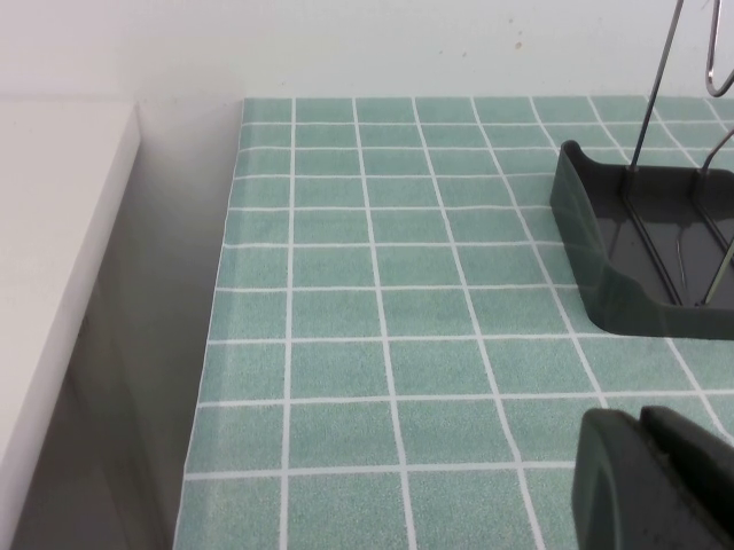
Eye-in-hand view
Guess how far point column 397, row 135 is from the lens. It's 20.5in away.
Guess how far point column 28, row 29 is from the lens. It's 20.0in away.
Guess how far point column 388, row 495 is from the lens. It's 11.3in away.
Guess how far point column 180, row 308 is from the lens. It's 26.7in away.
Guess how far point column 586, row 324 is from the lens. It's 14.6in away.
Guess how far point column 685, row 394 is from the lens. It's 13.2in away.
